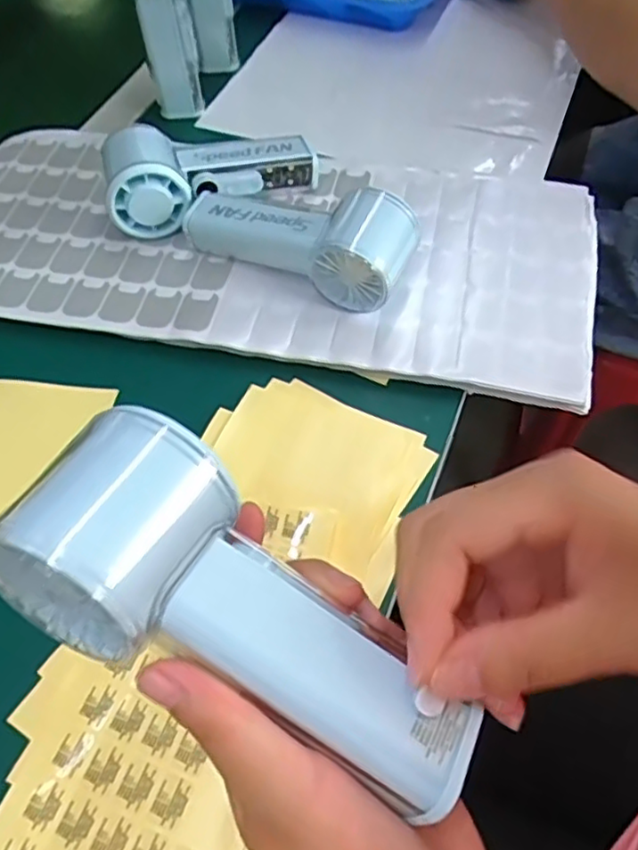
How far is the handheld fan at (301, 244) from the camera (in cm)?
43.3
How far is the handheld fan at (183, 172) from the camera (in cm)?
47.5
